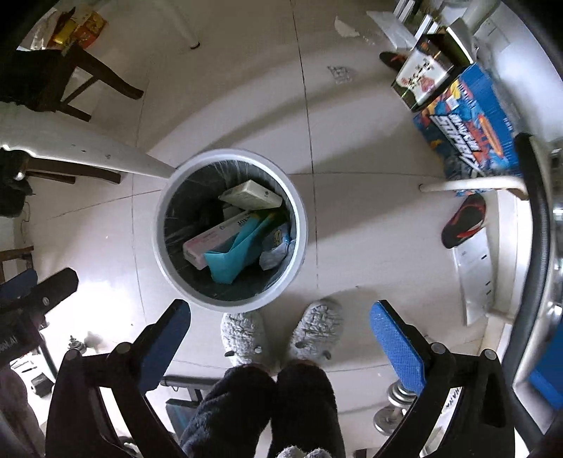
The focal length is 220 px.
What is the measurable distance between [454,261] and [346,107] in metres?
0.575

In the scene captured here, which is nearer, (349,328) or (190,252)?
(190,252)

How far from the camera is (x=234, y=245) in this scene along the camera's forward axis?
0.359 meters

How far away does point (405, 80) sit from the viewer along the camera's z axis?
1.382 ft

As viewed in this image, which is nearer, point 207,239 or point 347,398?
point 207,239

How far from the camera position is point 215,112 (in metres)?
0.563

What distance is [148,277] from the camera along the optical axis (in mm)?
625

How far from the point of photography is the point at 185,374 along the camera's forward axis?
2.098 feet

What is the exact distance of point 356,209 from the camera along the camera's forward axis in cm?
54.6

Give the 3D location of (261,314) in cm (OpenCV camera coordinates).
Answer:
(-5.2, 21.0, 59.1)

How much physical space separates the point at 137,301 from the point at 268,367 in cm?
51.2

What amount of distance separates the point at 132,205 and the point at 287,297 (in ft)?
1.947

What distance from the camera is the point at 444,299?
53.3 centimetres

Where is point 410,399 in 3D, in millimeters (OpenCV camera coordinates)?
(414, 503, 456)

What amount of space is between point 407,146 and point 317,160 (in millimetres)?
281

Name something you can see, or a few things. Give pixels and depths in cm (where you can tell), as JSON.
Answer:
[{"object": "slippers", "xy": [243, 334], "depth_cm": 52.4}, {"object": "blue printed box", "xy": [464, 130]}, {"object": "bin", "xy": [162, 246], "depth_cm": 32.7}]

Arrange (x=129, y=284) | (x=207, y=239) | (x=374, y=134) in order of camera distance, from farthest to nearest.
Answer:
(x=129, y=284) → (x=374, y=134) → (x=207, y=239)

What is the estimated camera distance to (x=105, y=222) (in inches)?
24.95
